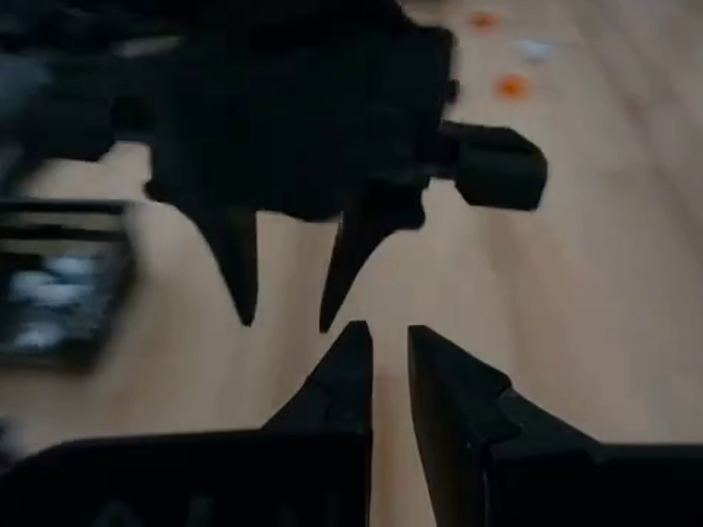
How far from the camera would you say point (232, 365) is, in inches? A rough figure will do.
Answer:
11 inches
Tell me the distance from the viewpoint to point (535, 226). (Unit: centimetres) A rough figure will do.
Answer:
32 centimetres
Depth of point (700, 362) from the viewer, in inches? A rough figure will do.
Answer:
10 inches
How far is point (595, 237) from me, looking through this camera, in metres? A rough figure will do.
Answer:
0.31 metres
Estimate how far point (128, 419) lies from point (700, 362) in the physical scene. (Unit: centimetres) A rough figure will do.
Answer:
32 centimetres
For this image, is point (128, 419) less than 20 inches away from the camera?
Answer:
yep
